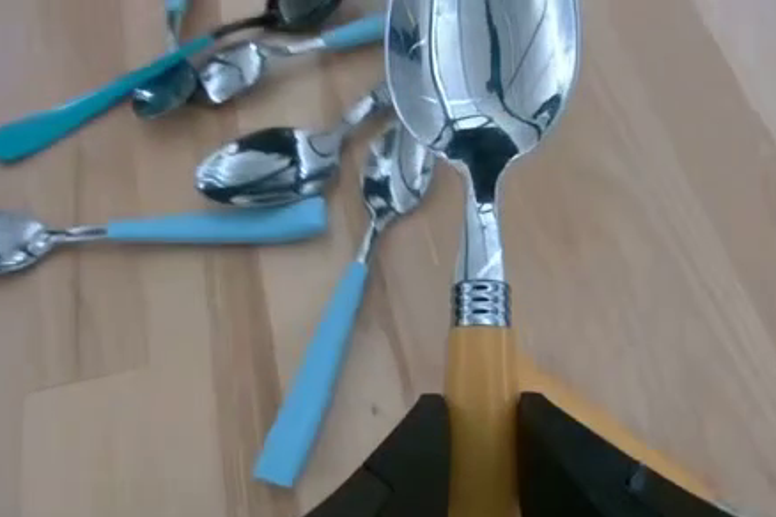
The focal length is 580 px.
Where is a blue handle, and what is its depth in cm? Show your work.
Location: (291, 436)
Endpoints: (272, 483), (363, 264)
Apparent size = sqrt((363 - 272)^2 + (483 - 264)^2) = 237 px
Physical size: about 8.6 cm
Depth = focal length * physical size / apparent size = 580 * 8.6 / 237 = 21.0 cm
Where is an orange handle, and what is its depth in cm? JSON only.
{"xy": [481, 388], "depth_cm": 10.1}
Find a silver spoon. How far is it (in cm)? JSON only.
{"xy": [271, 167], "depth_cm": 22.6}
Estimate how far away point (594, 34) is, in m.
0.279
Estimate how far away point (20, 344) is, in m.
0.216
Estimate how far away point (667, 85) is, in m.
0.268
